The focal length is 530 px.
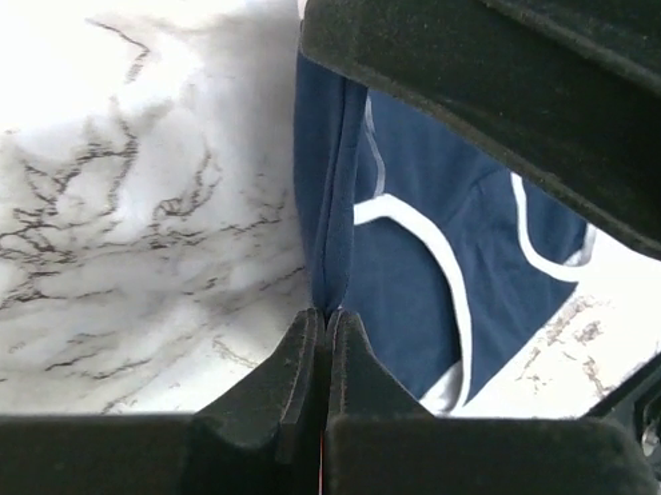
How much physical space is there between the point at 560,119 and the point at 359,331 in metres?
0.063

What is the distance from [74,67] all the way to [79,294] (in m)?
0.064

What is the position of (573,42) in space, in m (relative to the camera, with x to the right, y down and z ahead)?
(0.037, -0.031, 0.078)

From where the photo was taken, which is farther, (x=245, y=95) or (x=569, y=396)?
(x=569, y=396)

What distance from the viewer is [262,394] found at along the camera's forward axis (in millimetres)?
86

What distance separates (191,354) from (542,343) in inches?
8.94

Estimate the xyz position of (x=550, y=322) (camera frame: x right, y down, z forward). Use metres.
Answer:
(0.138, 0.047, 0.320)

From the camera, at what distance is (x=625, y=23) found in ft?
0.251

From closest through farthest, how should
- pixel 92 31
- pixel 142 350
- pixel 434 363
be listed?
1. pixel 92 31
2. pixel 142 350
3. pixel 434 363

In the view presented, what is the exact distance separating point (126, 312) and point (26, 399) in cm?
3.6

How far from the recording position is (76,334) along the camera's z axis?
157mm

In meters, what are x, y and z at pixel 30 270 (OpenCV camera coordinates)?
(-0.083, 0.006, 0.148)

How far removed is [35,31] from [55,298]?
0.072 meters

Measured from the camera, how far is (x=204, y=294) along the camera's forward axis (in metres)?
0.180

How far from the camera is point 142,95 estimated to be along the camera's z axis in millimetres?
159

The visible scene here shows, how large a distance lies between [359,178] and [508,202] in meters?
0.096

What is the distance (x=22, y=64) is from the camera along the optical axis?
5.52 inches

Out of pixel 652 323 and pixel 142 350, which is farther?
pixel 652 323

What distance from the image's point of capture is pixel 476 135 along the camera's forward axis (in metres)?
0.095

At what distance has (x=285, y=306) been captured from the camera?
0.200 meters

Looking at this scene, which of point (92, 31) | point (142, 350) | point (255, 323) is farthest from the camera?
point (255, 323)

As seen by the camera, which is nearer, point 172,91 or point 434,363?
point 172,91

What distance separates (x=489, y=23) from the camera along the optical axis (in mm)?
86
